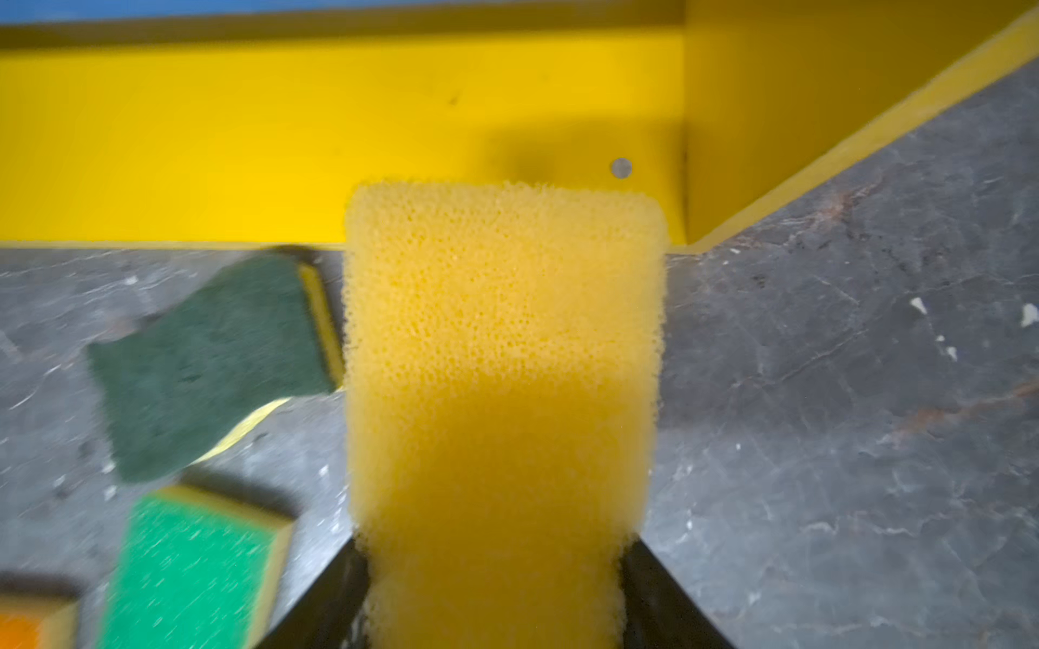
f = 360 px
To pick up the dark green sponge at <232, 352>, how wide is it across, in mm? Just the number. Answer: 61
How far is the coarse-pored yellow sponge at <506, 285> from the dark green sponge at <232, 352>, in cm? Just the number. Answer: 16.7
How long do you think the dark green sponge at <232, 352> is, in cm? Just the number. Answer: 11.1
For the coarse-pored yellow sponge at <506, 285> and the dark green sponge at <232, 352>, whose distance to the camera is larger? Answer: dark green sponge
